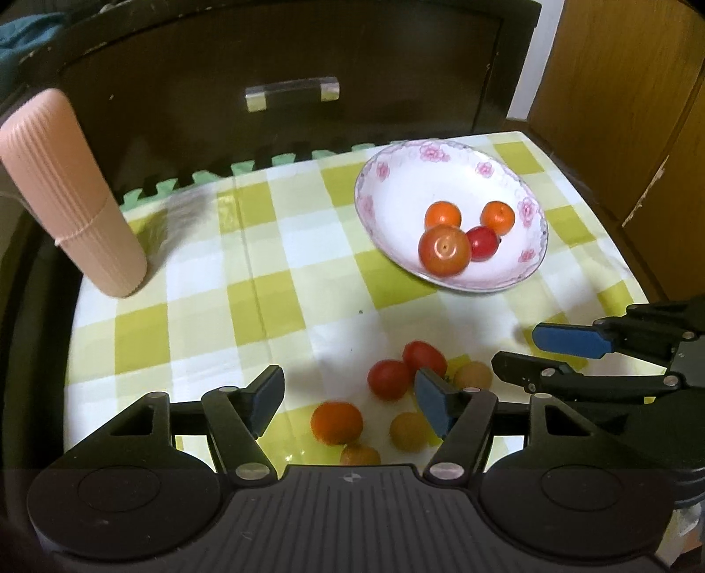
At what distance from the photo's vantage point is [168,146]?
0.931ft

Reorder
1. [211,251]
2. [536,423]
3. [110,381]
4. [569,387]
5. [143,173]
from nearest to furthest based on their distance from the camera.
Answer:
[536,423], [569,387], [110,381], [211,251], [143,173]

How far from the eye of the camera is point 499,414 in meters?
0.088

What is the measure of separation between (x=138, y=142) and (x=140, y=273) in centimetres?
14.7

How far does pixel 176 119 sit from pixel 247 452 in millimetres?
327

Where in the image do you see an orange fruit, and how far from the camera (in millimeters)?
(335, 422), 189 millimeters

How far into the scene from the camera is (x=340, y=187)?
319mm

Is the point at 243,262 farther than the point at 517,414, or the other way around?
the point at 243,262

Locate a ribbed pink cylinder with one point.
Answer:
(70, 194)

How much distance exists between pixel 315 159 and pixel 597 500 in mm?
361

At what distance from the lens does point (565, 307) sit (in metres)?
0.263

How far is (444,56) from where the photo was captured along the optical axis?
26.9cm

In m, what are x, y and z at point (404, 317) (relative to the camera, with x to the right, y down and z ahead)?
(0.042, 0.015, 0.255)

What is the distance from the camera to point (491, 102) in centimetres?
32.8

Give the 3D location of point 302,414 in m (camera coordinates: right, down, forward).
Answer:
(-0.033, 0.079, 0.215)

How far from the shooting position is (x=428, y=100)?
0.318 meters

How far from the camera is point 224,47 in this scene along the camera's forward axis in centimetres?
21.7

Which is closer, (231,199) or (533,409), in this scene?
(533,409)

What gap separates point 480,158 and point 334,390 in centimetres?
27.2

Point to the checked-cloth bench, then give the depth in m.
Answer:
(211, 282), 0.261 m
